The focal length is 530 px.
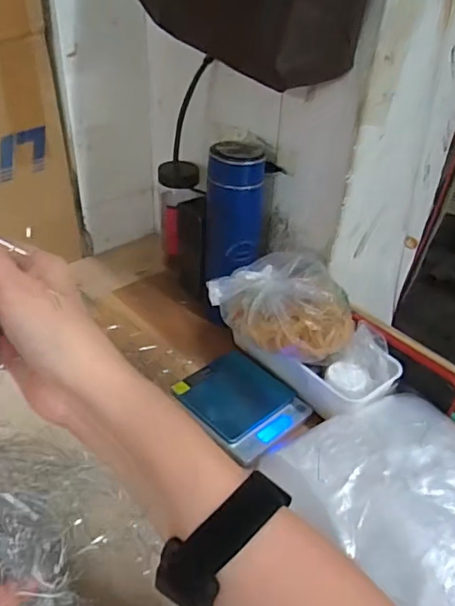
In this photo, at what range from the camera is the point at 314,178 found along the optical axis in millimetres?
577

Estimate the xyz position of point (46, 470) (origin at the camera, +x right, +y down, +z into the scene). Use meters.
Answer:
(-0.125, 0.117, 0.368)

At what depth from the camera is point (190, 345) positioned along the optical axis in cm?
66.4

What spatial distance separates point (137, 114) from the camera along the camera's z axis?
734 mm

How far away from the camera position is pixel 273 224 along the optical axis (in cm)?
65.2

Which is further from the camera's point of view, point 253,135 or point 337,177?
point 253,135

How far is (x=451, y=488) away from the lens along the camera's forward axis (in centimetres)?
43.6

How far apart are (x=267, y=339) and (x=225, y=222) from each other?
15.3 centimetres

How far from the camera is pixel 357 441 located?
474mm

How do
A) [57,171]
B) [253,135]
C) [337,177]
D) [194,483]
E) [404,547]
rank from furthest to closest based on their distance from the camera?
[57,171] → [253,135] → [337,177] → [404,547] → [194,483]

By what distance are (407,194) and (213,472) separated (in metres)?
0.52

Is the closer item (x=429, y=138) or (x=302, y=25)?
(x=302, y=25)

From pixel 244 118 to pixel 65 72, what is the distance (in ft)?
0.72

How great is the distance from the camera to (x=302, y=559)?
0.25 meters

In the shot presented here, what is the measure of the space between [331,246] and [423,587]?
0.35m

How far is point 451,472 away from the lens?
0.45 meters

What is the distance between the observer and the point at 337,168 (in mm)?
546

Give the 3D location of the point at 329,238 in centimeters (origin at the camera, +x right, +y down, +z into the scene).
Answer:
(11.6, -7.2, 59.1)

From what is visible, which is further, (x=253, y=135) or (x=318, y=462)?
(x=253, y=135)

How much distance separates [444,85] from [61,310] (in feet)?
1.71

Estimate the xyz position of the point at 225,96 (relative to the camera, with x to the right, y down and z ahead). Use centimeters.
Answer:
(-0.2, -24.4, 63.6)

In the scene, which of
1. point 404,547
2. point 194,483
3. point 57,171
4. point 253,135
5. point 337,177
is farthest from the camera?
point 57,171

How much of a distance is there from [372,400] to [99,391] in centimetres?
35.5
